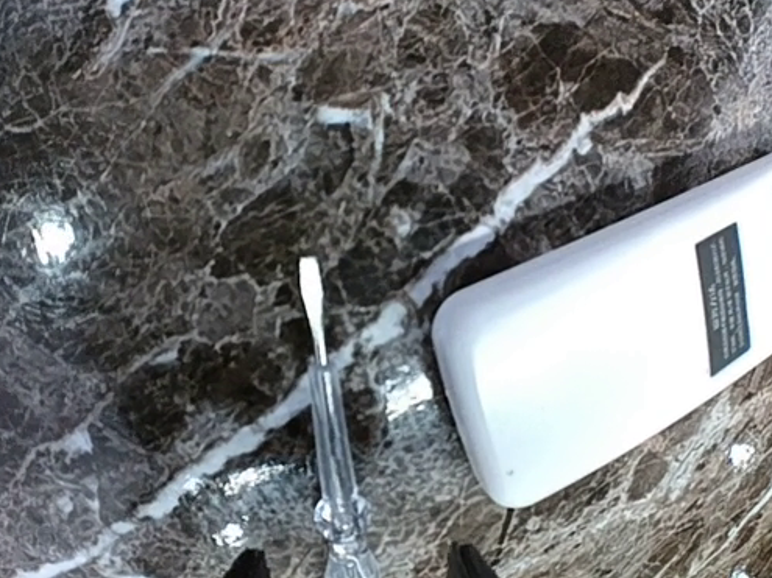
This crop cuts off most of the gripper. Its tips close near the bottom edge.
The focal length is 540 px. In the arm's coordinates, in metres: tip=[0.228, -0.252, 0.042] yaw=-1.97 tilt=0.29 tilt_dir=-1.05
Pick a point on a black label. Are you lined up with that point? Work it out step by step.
Black label: pixel (719, 253)
Where the gripper would land: (337, 496)
Gap right in the image ≈ 0.092 m
Gap up in the image ≈ 0.056 m
Image right, in the arm's axes = (cos(yaw), sin(yaw)) = (cos(-1.97), sin(-1.97)) = (-0.389, -0.921)
Image up, in the arm's axes = (-sin(yaw), cos(yaw)) = (0.921, -0.389)
Move = gap right × image right + gap up × image up = 0.092 × (-0.389, -0.921) + 0.056 × (0.921, -0.389) = (0.016, -0.107) m
Goal = tip + move = (0.228, -0.252) + (0.016, -0.107) = (0.244, -0.359) m
Distance to move = √(0.016² + (-0.107)²) = 0.108 m
Lined up (within 0.02 m)? 0.108 ≥ 0.02, so no
